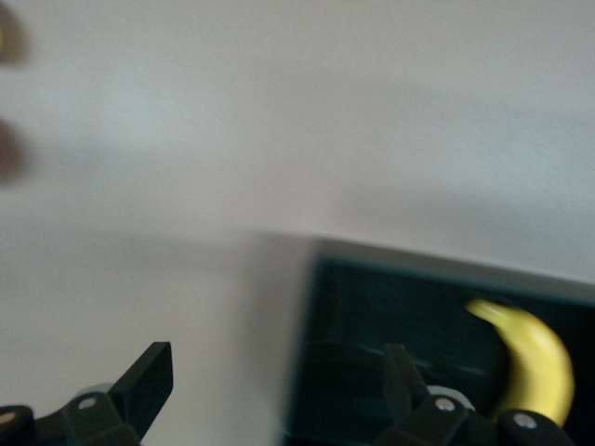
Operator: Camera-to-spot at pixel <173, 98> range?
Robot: About 32.3cm
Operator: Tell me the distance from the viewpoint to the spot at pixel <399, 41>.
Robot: About 31.2cm
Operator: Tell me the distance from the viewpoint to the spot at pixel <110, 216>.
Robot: About 34.4cm
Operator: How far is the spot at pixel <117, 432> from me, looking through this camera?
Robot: About 8.5cm
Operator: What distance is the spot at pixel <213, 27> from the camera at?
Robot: About 31.2cm
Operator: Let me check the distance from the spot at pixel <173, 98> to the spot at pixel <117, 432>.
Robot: About 29.9cm
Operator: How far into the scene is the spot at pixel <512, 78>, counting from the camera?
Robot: About 31.6cm
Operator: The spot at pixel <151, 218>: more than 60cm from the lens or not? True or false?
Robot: False
